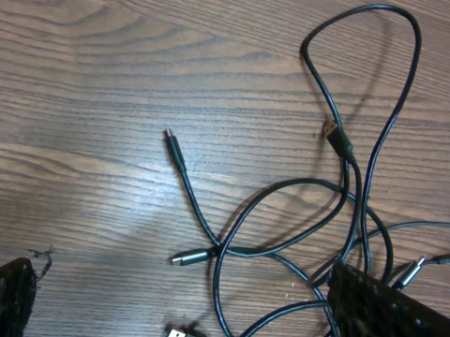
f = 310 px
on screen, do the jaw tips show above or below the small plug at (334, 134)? below
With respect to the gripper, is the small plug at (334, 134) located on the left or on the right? right
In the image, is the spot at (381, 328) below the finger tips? yes
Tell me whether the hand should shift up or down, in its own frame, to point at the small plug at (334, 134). down
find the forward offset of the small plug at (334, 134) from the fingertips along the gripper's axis 19.6 centimeters
